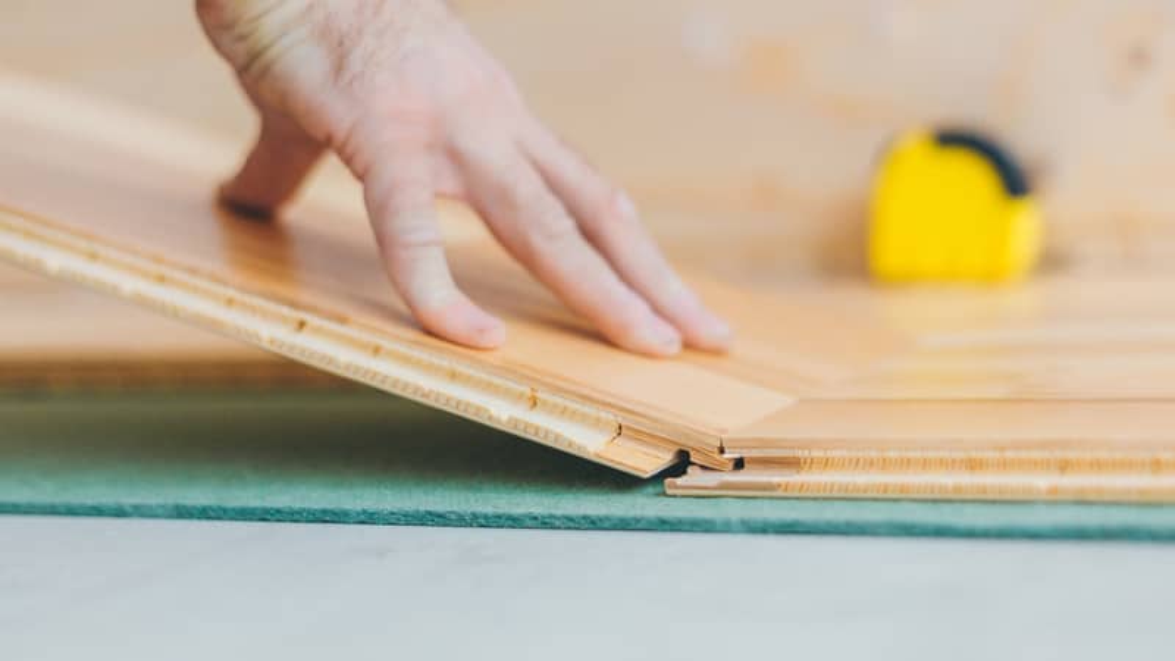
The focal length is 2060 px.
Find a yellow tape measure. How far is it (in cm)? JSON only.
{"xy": [952, 212], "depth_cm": 82.7}
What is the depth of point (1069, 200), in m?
0.850
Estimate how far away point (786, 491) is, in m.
0.465
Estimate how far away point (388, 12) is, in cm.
51.9
